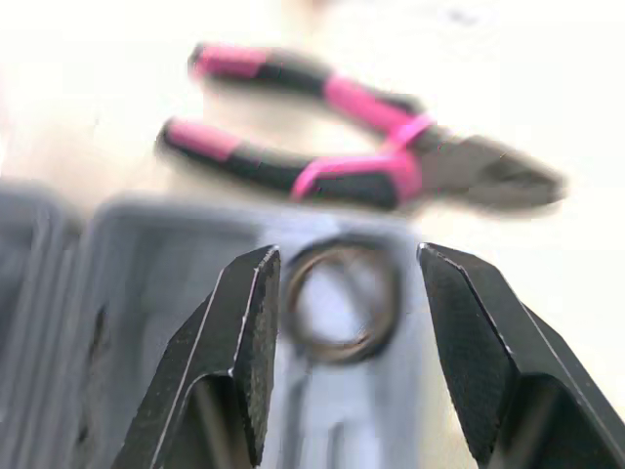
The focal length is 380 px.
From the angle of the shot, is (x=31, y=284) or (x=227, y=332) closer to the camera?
(x=227, y=332)

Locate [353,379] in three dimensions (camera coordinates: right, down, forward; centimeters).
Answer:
(1.3, 4.8, 12.5)

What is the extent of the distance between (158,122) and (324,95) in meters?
0.07

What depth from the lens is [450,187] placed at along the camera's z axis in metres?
0.14

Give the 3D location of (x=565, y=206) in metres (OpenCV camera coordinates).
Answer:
(0.098, -0.010, 0.145)

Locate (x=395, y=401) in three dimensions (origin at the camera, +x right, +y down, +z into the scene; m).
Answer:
(0.027, 0.054, 0.123)

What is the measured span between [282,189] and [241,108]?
44mm

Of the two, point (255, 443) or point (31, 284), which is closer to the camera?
point (255, 443)

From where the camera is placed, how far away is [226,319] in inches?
2.57

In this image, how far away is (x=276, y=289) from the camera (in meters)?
0.11

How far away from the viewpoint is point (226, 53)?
0.479 feet

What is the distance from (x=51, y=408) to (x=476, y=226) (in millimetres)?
158

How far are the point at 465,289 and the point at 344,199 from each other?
0.224 feet

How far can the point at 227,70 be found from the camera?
0.15 m

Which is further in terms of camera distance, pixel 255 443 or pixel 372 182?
pixel 372 182

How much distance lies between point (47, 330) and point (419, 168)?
0.448 ft

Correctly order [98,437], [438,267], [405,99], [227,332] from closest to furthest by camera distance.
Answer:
1. [227,332]
2. [438,267]
3. [98,437]
4. [405,99]

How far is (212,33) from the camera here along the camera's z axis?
161 millimetres

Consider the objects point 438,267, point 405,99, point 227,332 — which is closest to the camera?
point 227,332

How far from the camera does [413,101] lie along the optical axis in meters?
0.15

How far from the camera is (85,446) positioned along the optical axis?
0.12 metres

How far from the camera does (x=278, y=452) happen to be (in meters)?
0.12
